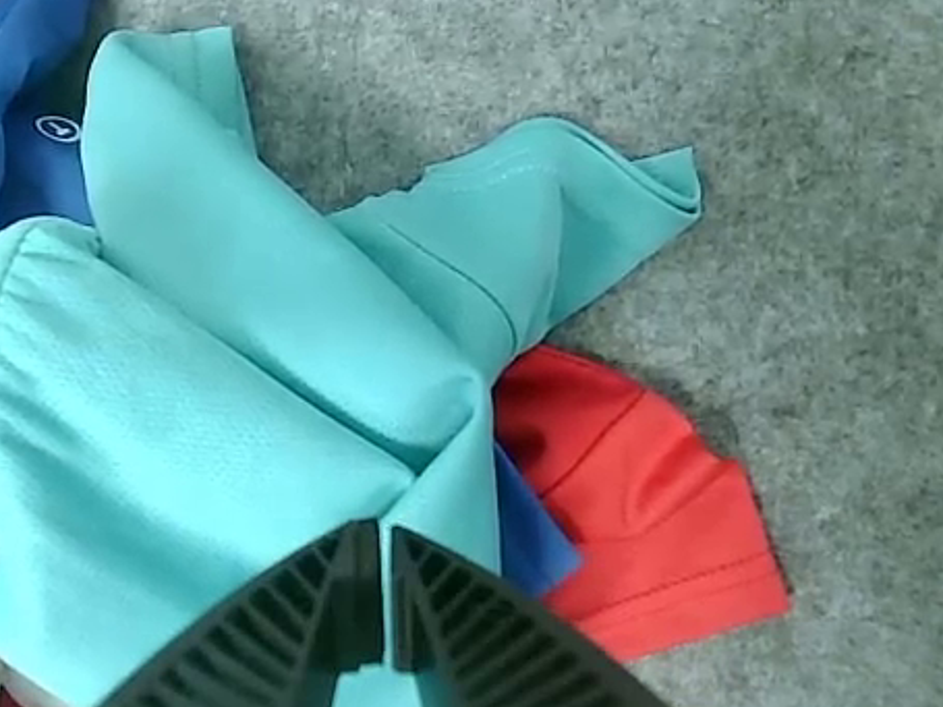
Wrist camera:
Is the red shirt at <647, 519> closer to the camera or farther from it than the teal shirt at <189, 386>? farther
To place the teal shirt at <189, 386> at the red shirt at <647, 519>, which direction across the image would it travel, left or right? right
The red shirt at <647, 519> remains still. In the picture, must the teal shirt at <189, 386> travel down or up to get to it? down
